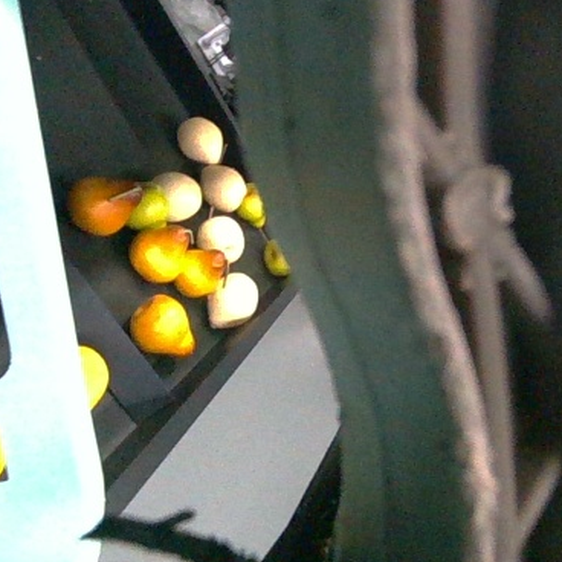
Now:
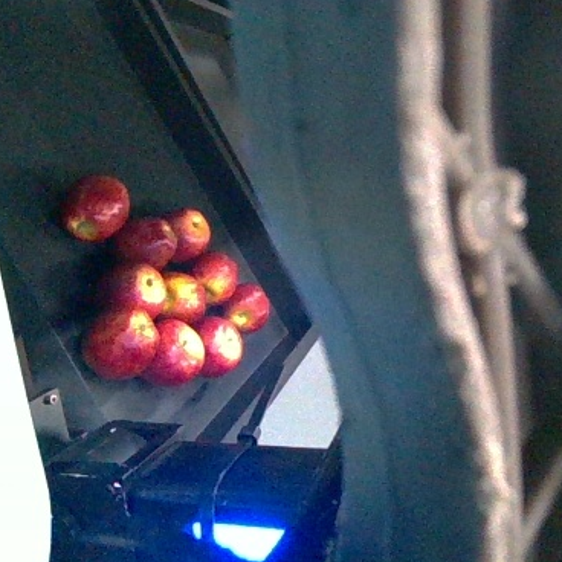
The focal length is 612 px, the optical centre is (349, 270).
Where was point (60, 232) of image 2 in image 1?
hidden
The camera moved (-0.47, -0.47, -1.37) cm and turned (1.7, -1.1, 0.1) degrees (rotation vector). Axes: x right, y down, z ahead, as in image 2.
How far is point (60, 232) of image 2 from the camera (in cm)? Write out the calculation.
In image 1: hidden, so can't triangulate
Estimated depth ~ 64.6 cm
